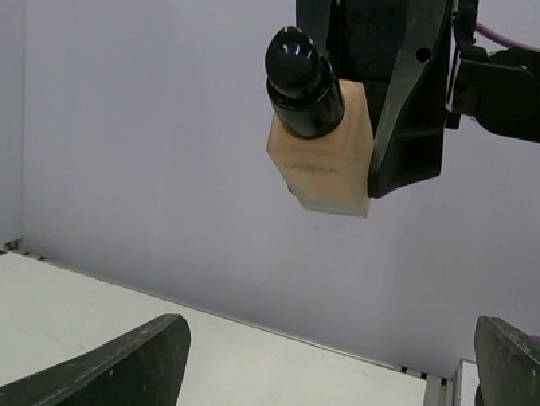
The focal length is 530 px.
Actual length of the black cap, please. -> approx. 0.036m
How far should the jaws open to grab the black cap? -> approx. 0.022m
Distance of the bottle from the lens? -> approx. 0.183m
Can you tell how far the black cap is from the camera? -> approx. 0.163m
